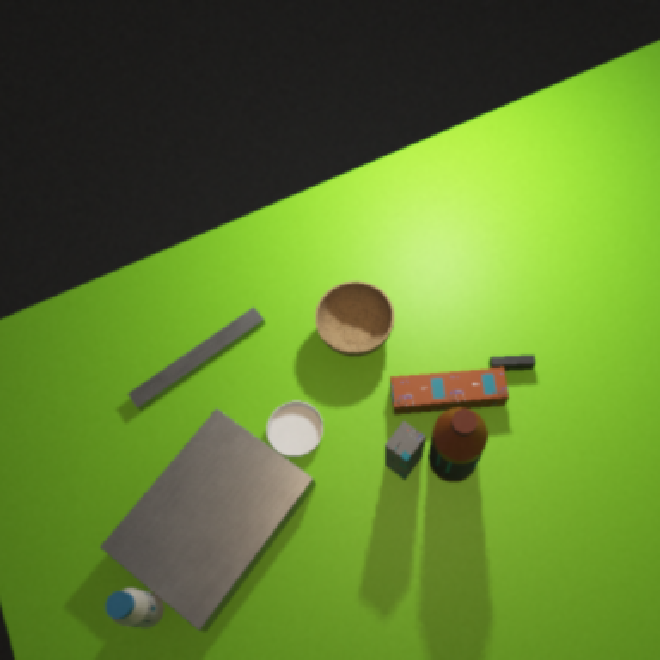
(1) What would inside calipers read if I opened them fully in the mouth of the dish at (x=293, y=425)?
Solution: approximately 3 inches
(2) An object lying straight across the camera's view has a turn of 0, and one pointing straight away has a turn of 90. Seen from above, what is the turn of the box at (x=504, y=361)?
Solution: approximately 2°
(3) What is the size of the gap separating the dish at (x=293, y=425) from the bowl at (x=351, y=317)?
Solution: approximately 3 inches
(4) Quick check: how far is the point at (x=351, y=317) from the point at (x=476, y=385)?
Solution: approximately 9 inches
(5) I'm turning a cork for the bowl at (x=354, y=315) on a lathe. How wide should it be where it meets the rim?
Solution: approximately 4 inches
